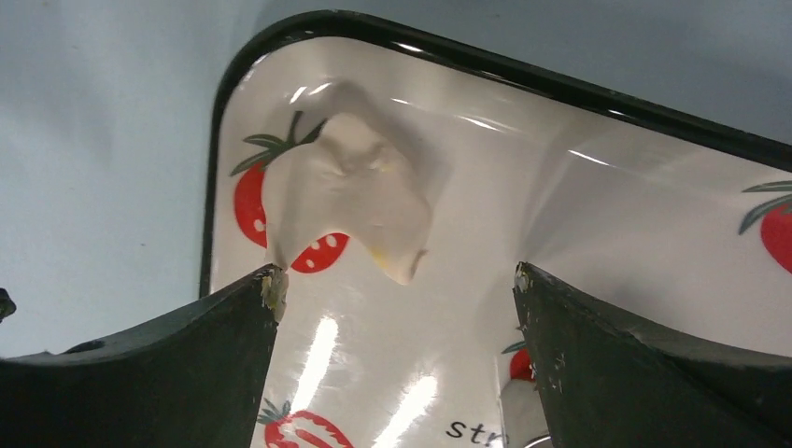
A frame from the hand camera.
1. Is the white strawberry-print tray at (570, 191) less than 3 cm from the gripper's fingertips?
no
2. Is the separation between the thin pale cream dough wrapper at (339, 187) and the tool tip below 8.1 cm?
yes
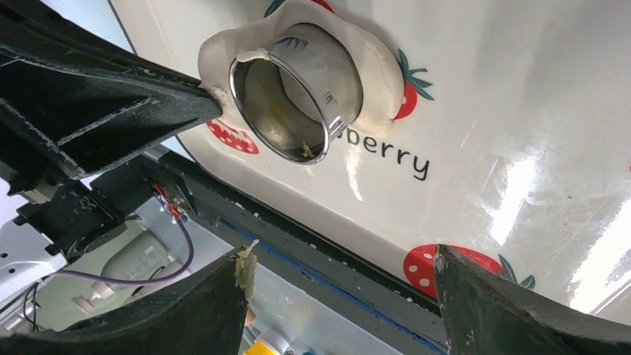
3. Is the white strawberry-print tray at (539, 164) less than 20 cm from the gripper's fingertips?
yes
